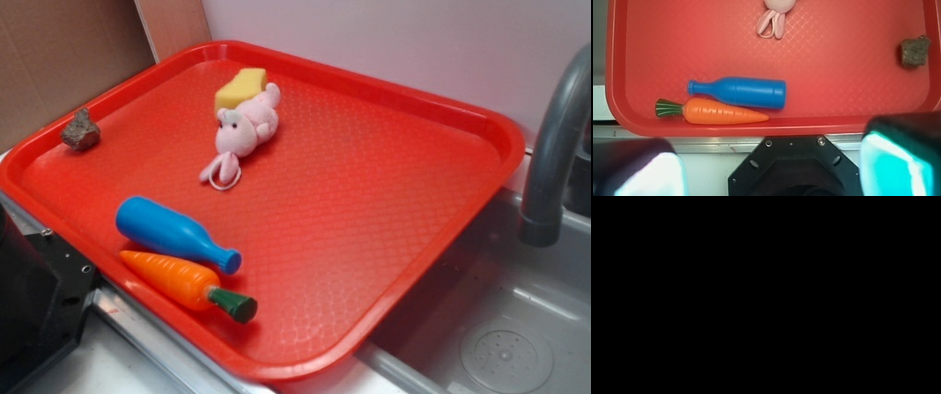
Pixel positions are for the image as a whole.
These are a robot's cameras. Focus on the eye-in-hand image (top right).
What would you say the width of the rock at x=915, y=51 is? ~1.3 in.
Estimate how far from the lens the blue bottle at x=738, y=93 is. ~10.6 in.
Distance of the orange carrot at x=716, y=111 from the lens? ~10.7 in.
